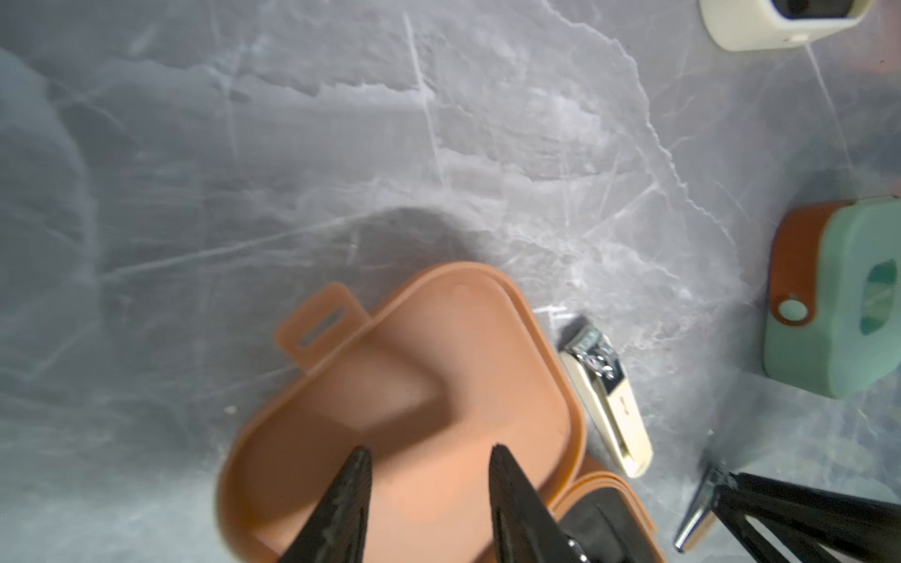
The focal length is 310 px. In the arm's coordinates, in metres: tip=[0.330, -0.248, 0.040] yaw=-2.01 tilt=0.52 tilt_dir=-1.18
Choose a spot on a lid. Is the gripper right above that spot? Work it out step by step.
Lid: pixel (439, 370)
Where the gripper would land: (415, 426)
Error right in the picture: about 0.009 m
Error up in the picture: about 0.019 m
Picture right, in the arm's axes = (cos(yaw), sin(yaw)) = (cos(-2.01), sin(-2.01)) = (-0.425, -0.905)
Picture up, in the arm's axes = (-sin(yaw), cos(yaw)) = (0.905, -0.425)
Move = error right * picture right + error up * picture up = 0.009 * (-0.425, -0.905) + 0.019 * (0.905, -0.425) = (0.013, -0.016) m
New position = tip + move = (0.330, -0.248) + (0.013, -0.016) = (0.343, -0.264) m
Length of the move = sqrt(0.013^2 + (-0.016)^2) = 0.021 m
Lined up (within 0.02 m)? 0.021 >= 0.02, so no
